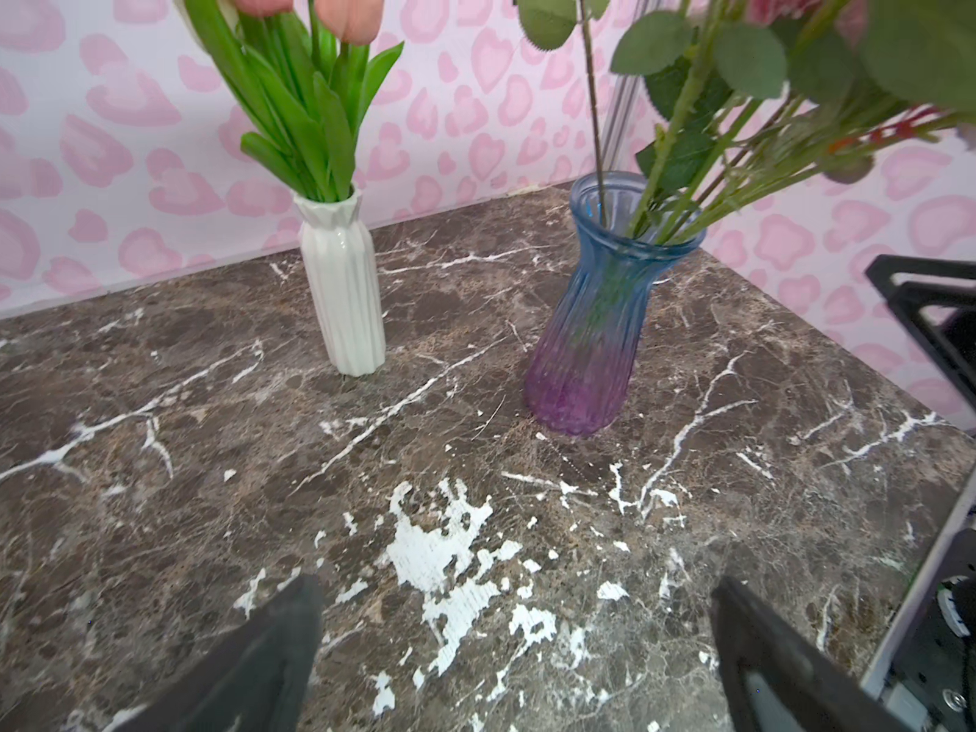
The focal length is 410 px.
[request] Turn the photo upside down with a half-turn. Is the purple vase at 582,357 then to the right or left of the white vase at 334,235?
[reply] left
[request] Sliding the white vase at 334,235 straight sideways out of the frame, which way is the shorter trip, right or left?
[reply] left
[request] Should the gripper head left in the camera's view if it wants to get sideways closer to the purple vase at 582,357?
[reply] no
